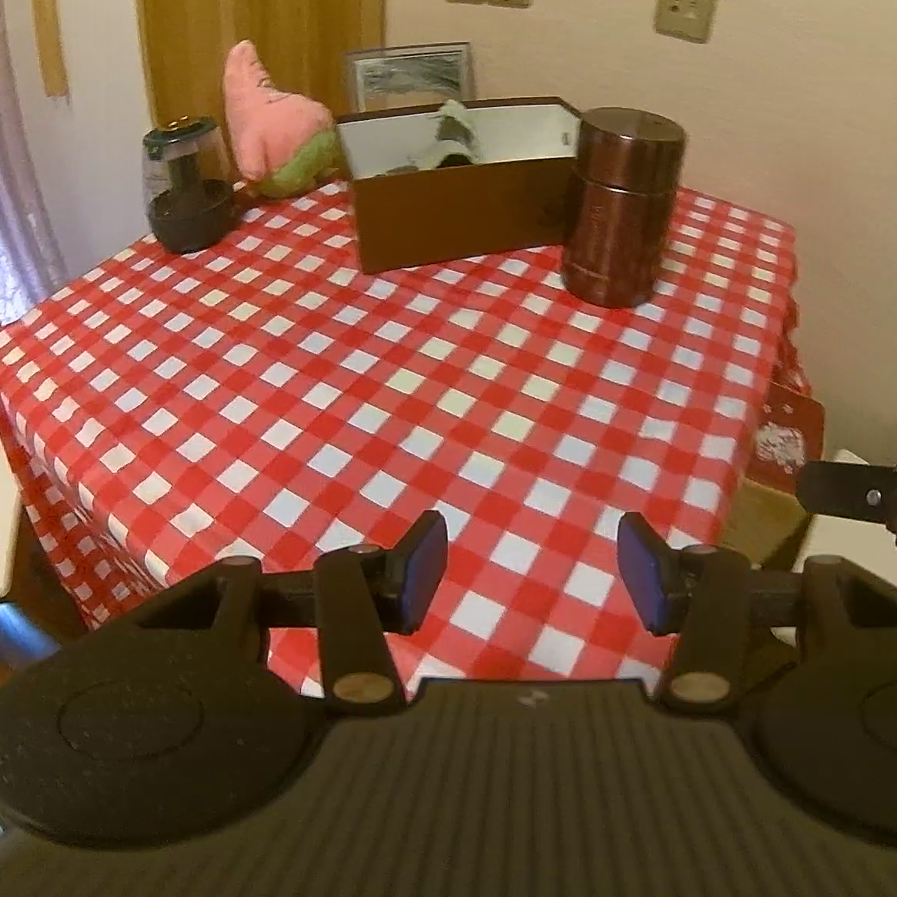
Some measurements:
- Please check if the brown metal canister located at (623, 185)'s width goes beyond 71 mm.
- yes
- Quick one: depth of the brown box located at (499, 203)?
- Close to 62.5 cm.
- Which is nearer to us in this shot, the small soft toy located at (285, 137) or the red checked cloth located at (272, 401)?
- the red checked cloth
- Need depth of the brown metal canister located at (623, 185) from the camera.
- It's 51.6 cm away.
